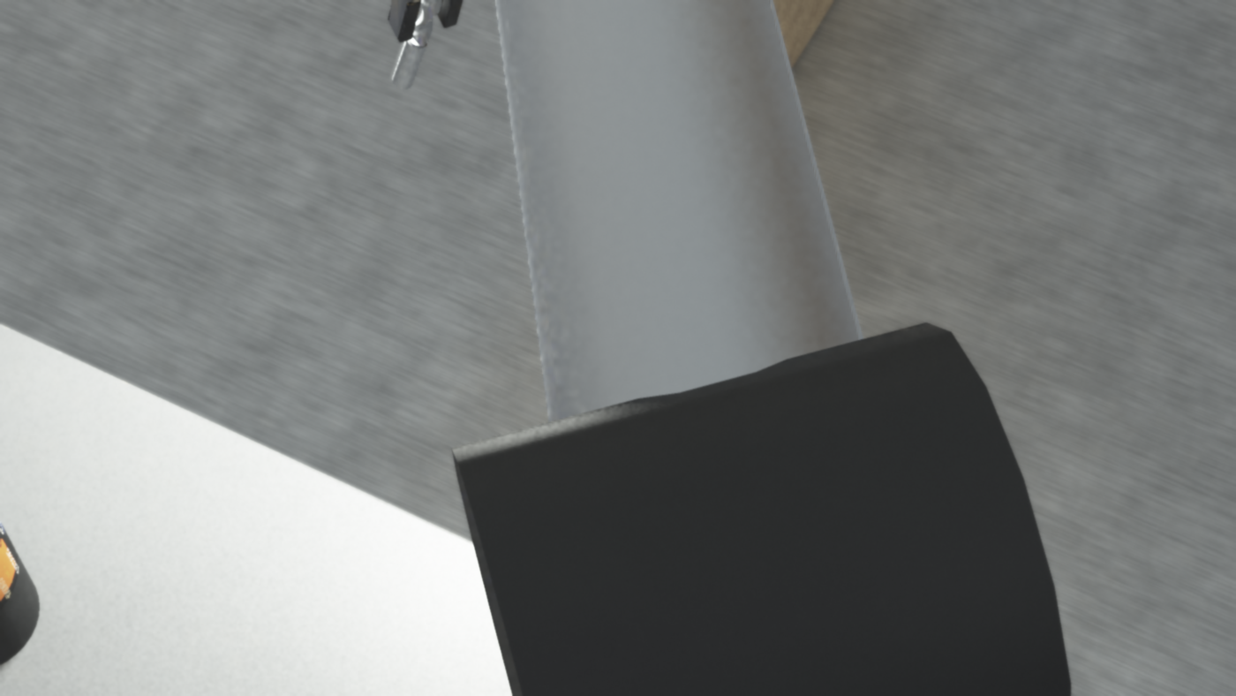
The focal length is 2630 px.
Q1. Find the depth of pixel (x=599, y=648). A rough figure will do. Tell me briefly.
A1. Approximately 43 centimetres.

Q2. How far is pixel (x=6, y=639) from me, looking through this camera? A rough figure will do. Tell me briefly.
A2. Roughly 119 centimetres from the viewpoint.

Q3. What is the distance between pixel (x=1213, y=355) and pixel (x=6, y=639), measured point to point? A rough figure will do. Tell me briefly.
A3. I'd say 139 centimetres.

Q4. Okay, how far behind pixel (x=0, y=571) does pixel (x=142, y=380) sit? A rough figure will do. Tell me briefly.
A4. Depth difference is 121 centimetres.

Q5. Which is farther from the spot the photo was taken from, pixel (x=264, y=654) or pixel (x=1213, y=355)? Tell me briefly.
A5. My answer is pixel (x=1213, y=355).

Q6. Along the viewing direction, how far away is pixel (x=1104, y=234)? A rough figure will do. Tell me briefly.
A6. 239 centimetres.

